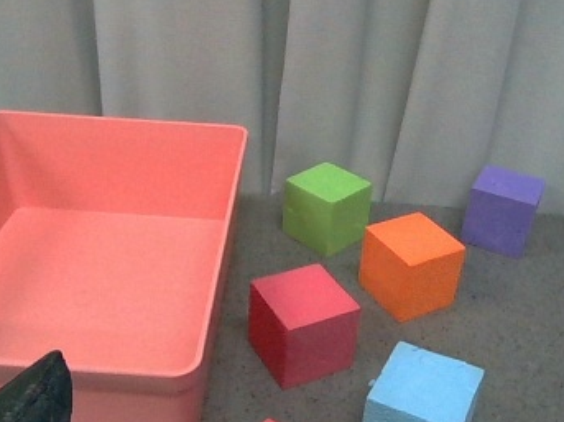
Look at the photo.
[request] If the image is revealed gradually from the bottom up, which of the red cube at [305, 317] or the light sky-blue foam cube at [421, 399] appears first?
[reply] the light sky-blue foam cube
[request] If y counts upward from the bottom of the image, does max(y of the red cube at [305, 317], y of the light sky-blue foam cube at [421, 399]) equal the y of the red cube at [305, 317]?
[reply] yes
[request] Would it be wrong to say the gripper is to the left of the light sky-blue foam cube at [421, 399] in the wrist camera image?
[reply] no
[request] Would pushing the red cube at [305, 317] toward the light sky-blue foam cube at [421, 399] send it rightward in this image?
[reply] yes
